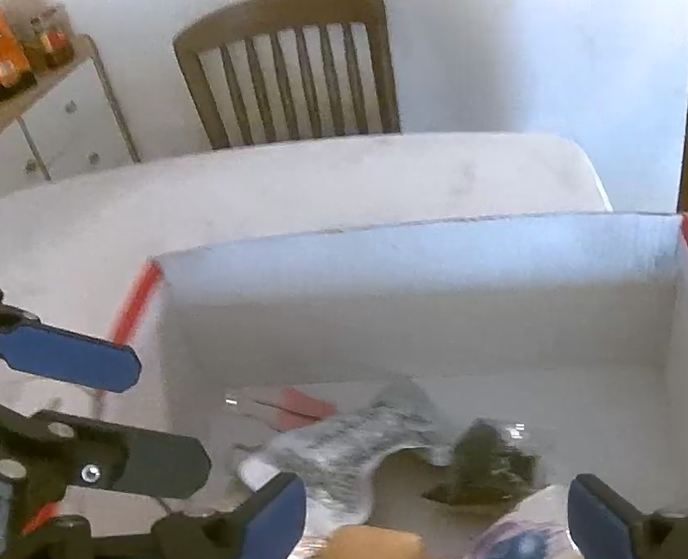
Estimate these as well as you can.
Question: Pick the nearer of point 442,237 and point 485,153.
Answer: Point 442,237.

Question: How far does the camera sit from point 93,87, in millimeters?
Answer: 1292 millimetres.

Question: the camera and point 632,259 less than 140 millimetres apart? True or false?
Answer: False.

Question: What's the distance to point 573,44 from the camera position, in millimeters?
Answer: 1088 millimetres.

